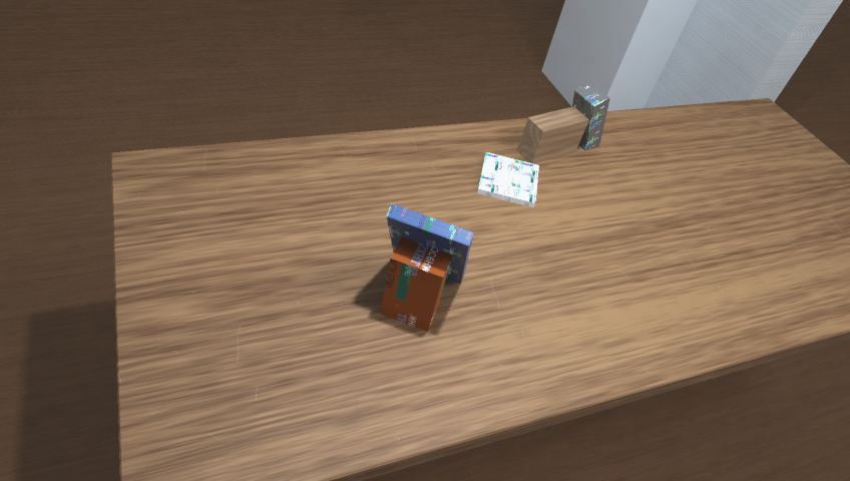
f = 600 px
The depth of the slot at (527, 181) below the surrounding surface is 6 mm.
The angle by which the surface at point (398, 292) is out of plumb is 0 deg.
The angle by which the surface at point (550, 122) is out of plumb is 90 deg.
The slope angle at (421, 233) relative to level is 63 deg.
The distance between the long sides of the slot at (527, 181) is 22 mm.
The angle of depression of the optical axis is 45 deg.
